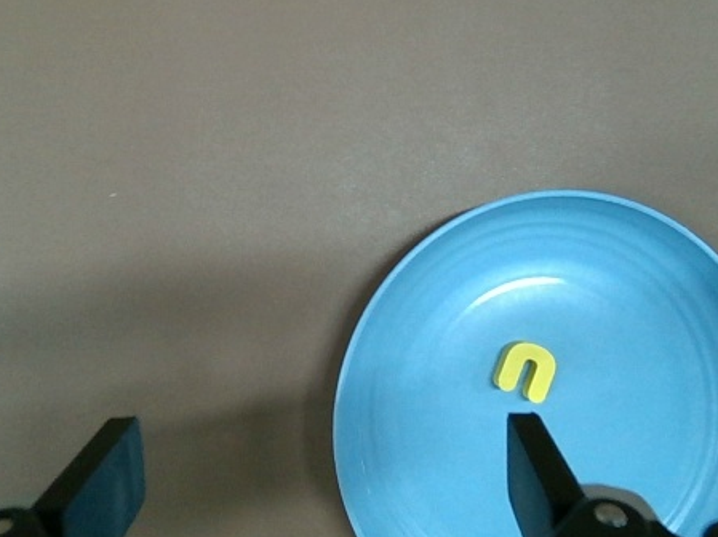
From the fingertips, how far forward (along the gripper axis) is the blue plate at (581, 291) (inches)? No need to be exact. 5 in
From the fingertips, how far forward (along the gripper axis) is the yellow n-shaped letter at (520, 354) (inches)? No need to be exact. 4 in
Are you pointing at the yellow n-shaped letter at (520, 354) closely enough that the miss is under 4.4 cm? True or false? false
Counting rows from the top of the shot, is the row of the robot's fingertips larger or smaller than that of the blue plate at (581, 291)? larger
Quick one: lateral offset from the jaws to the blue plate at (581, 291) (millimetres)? right: 109 mm
